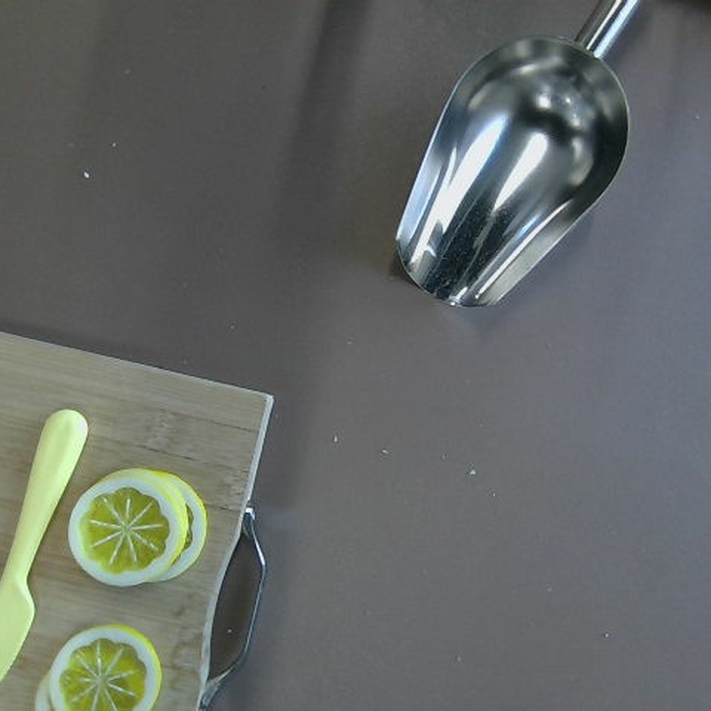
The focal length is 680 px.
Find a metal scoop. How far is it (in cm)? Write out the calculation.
Pixel: (514, 163)
Edge pixels: (464, 305), (569, 42)
Span in pixels = √((569 − 464)² + (305 − 42)²) = 283 px
Physical span ≈ 14.6 cm
Distance = focal length × physical span ÷ span in pixels = 680 × 14.6 ÷ 283 = 35.1 cm
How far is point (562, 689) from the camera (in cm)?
39.4
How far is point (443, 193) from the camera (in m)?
0.372
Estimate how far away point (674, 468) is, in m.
0.399
